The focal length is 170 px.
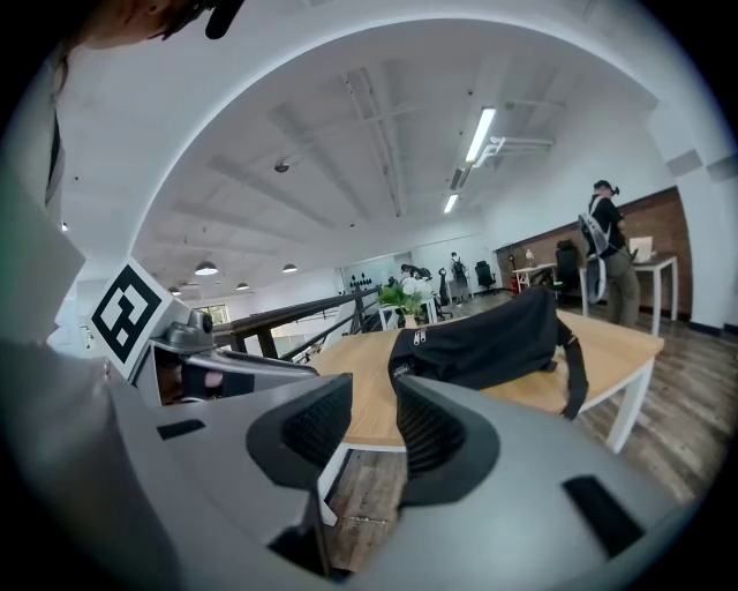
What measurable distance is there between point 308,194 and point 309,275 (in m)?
2.681

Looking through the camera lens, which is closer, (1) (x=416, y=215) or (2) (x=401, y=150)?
(2) (x=401, y=150)

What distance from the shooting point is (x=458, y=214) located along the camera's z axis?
524.7 centimetres

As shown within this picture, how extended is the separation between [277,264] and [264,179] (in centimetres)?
345.8

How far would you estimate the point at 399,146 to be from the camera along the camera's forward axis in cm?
265.6

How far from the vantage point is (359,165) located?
3099mm

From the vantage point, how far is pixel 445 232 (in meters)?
5.325

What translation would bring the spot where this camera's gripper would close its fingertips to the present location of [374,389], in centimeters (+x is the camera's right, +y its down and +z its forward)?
(1.6, 21.2, 33.1)

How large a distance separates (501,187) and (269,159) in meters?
5.233

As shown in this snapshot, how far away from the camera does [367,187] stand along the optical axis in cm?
396.7

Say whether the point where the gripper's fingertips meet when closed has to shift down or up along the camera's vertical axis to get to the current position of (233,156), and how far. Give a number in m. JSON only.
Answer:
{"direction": "up", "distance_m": 2.311}

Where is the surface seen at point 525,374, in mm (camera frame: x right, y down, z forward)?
(351, 188, 298)

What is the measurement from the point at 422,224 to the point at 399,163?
272.3cm

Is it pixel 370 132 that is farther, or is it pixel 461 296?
pixel 461 296

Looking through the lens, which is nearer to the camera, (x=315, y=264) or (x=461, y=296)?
(x=461, y=296)

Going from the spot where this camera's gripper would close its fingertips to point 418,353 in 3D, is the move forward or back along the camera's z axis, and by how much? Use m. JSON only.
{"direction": "forward", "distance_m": 0.245}

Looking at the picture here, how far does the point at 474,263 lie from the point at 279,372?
20.120ft

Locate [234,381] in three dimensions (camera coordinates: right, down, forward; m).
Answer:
(-0.091, 0.059, 0.091)

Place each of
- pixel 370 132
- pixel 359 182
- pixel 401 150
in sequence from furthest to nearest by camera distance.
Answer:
pixel 359 182, pixel 401 150, pixel 370 132

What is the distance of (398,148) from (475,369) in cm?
373.9

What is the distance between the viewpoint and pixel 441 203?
17.237 ft

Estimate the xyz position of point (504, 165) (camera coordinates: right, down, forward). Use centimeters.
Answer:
(289.4, -274.9, 271.9)

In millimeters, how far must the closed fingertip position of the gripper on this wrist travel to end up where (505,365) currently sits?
390

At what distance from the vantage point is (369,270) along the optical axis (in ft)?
18.658

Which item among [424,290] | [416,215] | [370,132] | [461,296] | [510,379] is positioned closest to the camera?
[510,379]

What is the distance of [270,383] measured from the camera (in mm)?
107

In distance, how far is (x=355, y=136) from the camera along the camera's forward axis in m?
2.321
